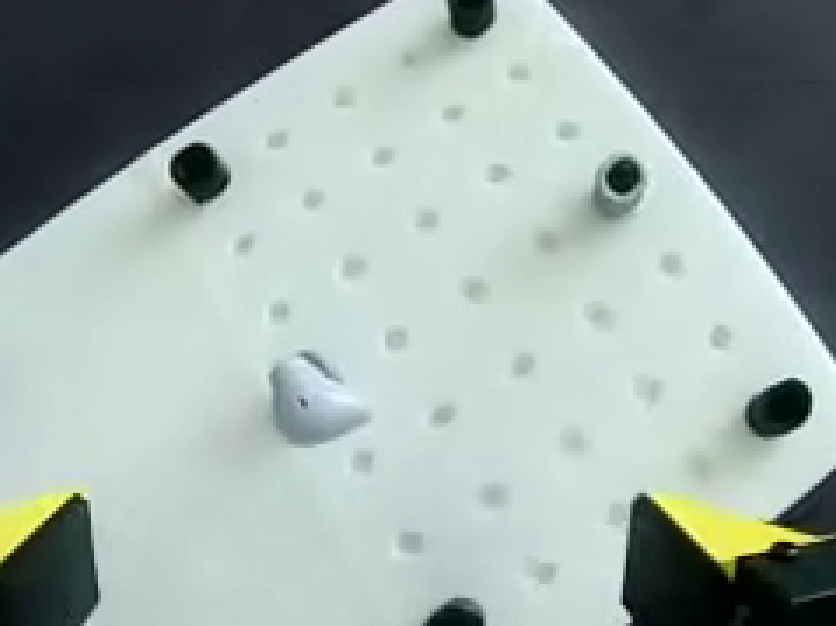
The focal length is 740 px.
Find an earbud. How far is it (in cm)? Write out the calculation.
Position in the image: (316, 403)
Edge pixels: (271, 365), (340, 434)
Size in the image = sqrt((340 - 271)^2 + (434 - 365)^2) = 98 px
Real size: about 1.8 cm
Distance from the camera = focal length * real size / size in the image = 740 * 1.8 / 98 = 13.6 cm
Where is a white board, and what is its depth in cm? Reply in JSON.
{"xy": [515, 292], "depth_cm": 16.3}
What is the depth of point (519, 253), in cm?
16.5
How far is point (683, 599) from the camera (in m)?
0.086
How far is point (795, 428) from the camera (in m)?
0.133
